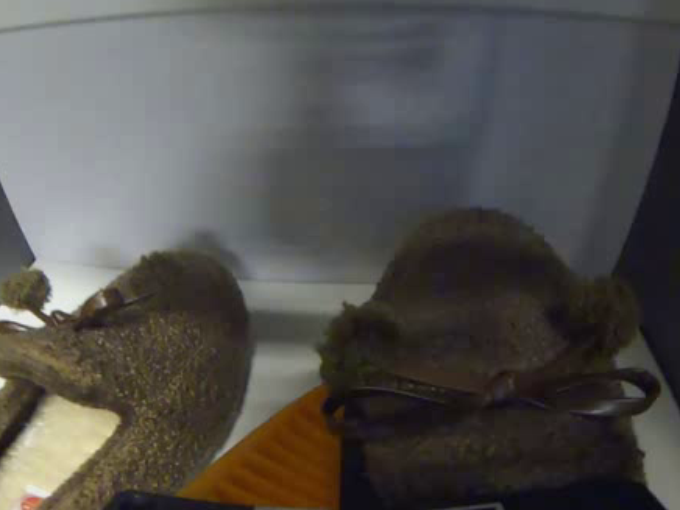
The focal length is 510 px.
Prompt: The white shoe cabinet near [308, 120] — depth in meters? Tell me briefly.
Response: About 0.21 m.

Prompt: How far apart, point to point, are pixel [72, 248] and pixel [314, 47] in meters? Tell me briefly.
Response: It's about 0.20 m.

Prompt: For this photo, is pixel [340, 8] or pixel [258, 348] closer to the camera? Tell me briefly.
Response: Looks like pixel [340, 8].

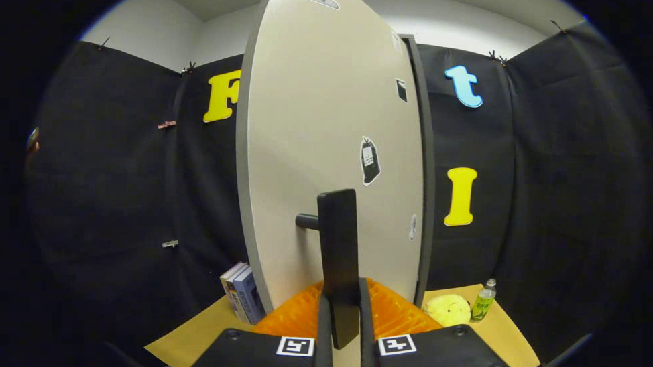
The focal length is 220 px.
Prompt: Pixel [184, 286] — depth in meters? Tell me briefly.
Response: About 0.88 m.

Prompt: How far apart, point to point, are pixel [187, 186] and pixel [181, 161] in meters? Tell me briefly.
Response: It's about 0.15 m.

Prompt: For this photo, is pixel [192, 156] or pixel [452, 303] closer to the camera? Tell me briefly.
Response: Looks like pixel [452, 303].

